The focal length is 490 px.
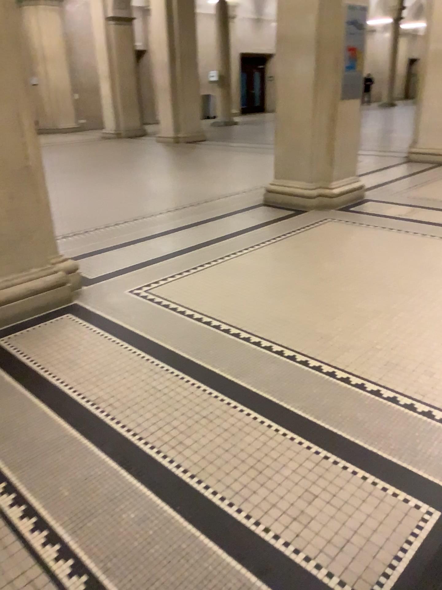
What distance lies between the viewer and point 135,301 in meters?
3.32

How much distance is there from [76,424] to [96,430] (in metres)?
0.11

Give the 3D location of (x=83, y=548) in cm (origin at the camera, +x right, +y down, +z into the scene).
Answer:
(-43, 82, 154)

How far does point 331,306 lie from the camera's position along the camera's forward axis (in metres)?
3.15

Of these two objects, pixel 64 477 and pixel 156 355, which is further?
pixel 156 355

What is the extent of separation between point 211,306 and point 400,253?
1815mm

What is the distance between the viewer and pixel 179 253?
424 cm

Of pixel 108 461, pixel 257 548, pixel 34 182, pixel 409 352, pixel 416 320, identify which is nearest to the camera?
pixel 257 548

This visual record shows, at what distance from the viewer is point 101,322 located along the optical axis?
3045 mm

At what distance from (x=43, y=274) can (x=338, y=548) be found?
2.52 metres

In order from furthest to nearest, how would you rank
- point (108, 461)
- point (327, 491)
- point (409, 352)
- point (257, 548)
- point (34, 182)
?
point (34, 182) > point (409, 352) > point (108, 461) > point (327, 491) > point (257, 548)

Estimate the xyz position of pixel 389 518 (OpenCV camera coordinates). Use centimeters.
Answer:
(56, 76, 161)

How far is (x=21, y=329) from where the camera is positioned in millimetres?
3010

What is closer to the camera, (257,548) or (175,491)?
(257,548)

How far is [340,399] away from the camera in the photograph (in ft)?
7.33

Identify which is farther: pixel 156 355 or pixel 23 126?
pixel 23 126

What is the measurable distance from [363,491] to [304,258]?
99.5 inches

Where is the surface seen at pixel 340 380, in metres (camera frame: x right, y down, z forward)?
(0.59, 0.45, 2.38)

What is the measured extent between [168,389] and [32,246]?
1.53 m

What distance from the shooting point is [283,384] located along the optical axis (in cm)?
236

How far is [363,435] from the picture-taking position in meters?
1.99

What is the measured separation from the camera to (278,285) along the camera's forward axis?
11.5 feet

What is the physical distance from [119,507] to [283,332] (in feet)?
4.79
